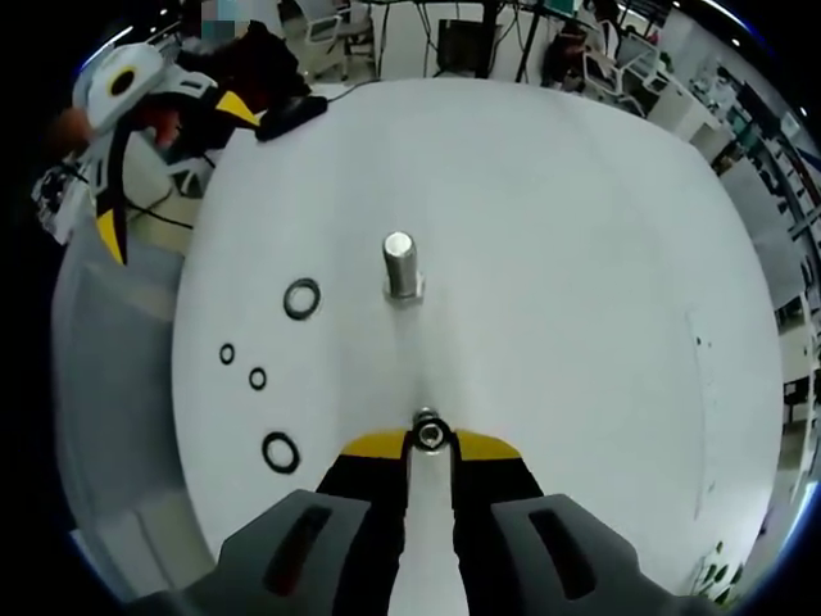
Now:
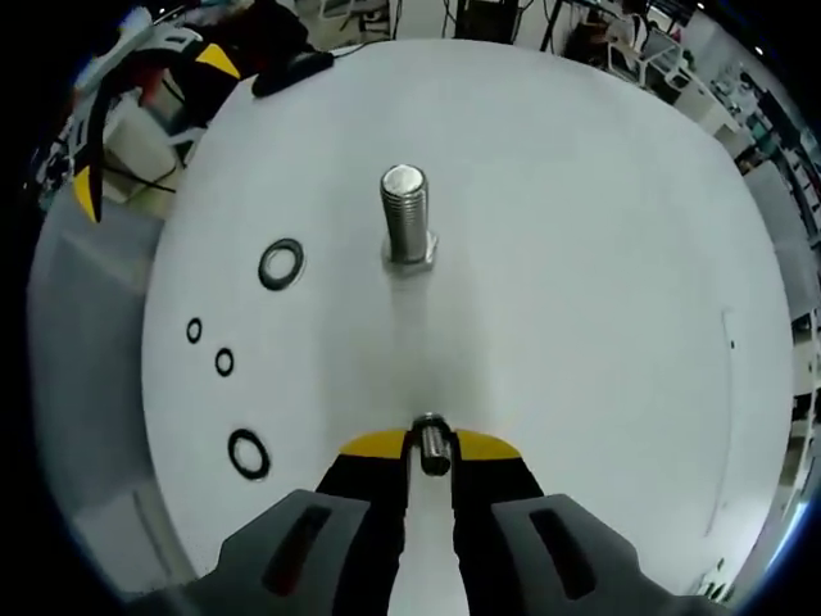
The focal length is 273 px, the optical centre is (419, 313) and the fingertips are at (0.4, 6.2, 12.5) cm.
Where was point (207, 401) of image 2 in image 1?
[241, 411]
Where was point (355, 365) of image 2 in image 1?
[367, 377]
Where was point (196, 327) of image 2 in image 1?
[229, 351]
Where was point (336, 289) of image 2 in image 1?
[349, 318]
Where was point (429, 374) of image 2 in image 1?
[424, 384]
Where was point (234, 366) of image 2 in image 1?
[267, 381]
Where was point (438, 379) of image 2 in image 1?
[431, 388]
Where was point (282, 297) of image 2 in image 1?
[306, 325]
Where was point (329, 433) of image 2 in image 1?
[341, 432]
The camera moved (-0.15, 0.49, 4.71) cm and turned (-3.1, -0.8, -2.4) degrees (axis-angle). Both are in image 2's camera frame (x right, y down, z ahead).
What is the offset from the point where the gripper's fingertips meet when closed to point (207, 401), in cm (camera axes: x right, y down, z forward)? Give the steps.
Same point in image 1: (241, 411)
Lens distortion: too large to triangulate
Depth ≈ 13.5 cm
Right of the camera ≈ -14.3 cm
Down from the camera ≈ 5.9 cm
Offset = (right, down, depth) - fingertips = (-14.3, 5.9, 13.5) - (0.4, 6.2, 12.5) = (-14.7, -0.3, 1.0) cm
Would closing now pinch that exact spot? no
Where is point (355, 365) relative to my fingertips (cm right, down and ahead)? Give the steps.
Same point in image 1: (367, 377)
Lens distortion: small
Without the rotation = (367, 377) rotated by (3.1, 0.8, 2.4) degrees = (369, 359)
Parallax in x = 369 - 355 = 14 px
Pixels from centre = 369 - 419 = -50 px
Depth = (focal length * move right - pixels from centre * move ahead) / parallax = (273 * (-0.15) - (-50) * 4.71) / 14 = (-40.95 - (-235.5)) / 14 = 194.55 / 14 = 13.9 cm
Right of the camera ≈ -3.4 cm
Down from the camera ≈ 2.7 cm
Offset = (right, down, depth) - fingertips = (-3.4, 2.7, 13.9) - (0.4, 6.2, 12.5) = (-3.8, -3.5, 1.4) cm
Would closing now pinch that exact spot? no
